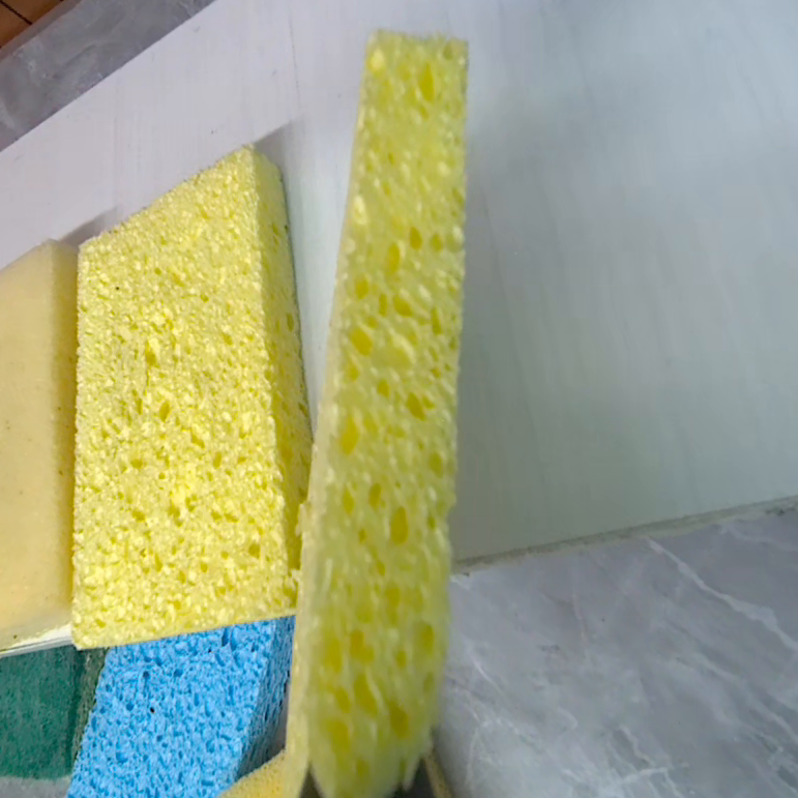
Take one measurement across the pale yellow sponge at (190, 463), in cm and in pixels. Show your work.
Actual size ≈ 11.9 cm
Endpoints: (188, 631), (196, 177)
Size in the image = √((196 − 188)² + (631 − 177)²) = 454 px
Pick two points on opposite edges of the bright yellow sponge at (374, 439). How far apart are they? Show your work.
Actual size ≈ 1.7 cm
Endpoints: (316, 436), (455, 445)
Size in the image = √((455 − 316)² + (445 − 436)²) = 139 px
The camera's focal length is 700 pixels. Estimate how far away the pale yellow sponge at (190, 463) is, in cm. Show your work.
Depth = focal length × actual size / size in the image = 700 × 11.9 / 454 = 18.3 cm
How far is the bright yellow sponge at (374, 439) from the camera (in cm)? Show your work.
Depth = focal length × actual size / size in the image = 700 × 1.7 / 139 = 8.6 cm
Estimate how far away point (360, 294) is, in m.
0.094
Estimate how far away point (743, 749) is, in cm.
17.4
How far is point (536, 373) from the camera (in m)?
0.158
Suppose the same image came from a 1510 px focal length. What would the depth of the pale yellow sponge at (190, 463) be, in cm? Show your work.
Depth = focal length × actual size / size in the image = 1510 × 11.9 / 454 = 39.6 cm
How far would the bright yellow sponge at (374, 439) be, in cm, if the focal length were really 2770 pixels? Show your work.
Depth = focal length × actual size / size in the image = 2770 × 1.7 / 139 = 33.9 cm
